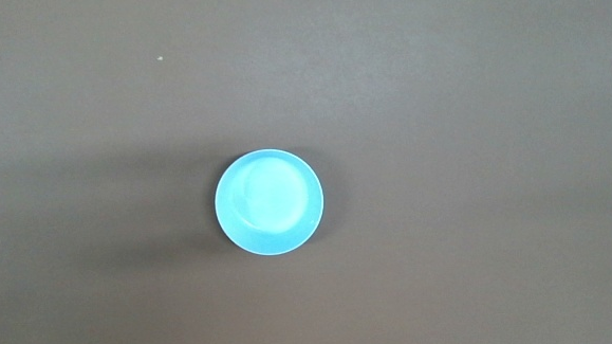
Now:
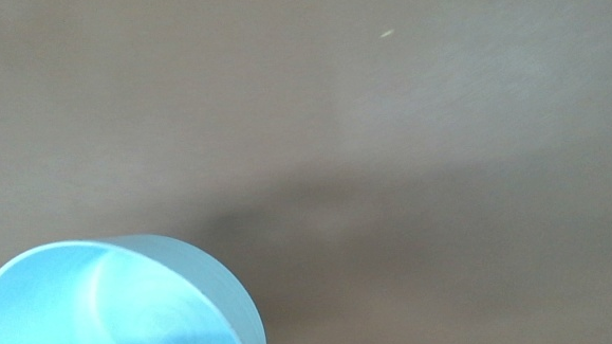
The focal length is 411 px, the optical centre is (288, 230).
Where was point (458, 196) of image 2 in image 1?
[204, 169]
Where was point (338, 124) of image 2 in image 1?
[125, 110]
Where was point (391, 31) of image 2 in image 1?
[163, 52]
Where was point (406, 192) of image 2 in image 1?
[171, 163]
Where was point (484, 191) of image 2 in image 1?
[220, 167]
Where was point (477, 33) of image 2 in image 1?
[217, 65]
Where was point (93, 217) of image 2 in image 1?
out of view
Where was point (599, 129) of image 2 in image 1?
[285, 137]
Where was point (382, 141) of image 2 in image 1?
[155, 126]
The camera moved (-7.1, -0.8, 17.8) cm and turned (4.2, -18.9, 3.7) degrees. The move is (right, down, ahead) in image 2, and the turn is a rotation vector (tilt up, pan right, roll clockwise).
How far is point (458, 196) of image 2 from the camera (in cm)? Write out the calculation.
Same point in image 1: (204, 169)
Lens distortion: small
Without the rotation = (204, 169) rotated by (-4.2, 18.9, -3.7) degrees = (338, 201)
Shift in x = 338 - 458 = -120 px
Pixels from centre = 338 - 288 = 50 px
Depth = (focal length × move right - pixels from centre × move ahead) / shift = (411 × (-7.1) - 50 × 17.8) / (-120) = (-2918.1 - 890) / (-120) = -3808.1 / (-120) = 31.7 cm
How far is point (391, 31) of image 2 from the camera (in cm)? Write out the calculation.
Same point in image 1: (163, 52)
Lens distortion: small
Without the rotation = (163, 52) rotated by (-4.2, 18.9, -3.7) degrees = (294, 98)
Shift in x = 294 - 391 = -97 px
Pixels from centre = 294 - 288 = 6 px
Depth = (focal length × move right - pixels from centre × move ahead) / shift = (411 × (-7.1) - 6 × 17.8) / (-97) = (-2918.1 - 106.8) / (-97) = -3024.9 / (-97) = 31.2 cm
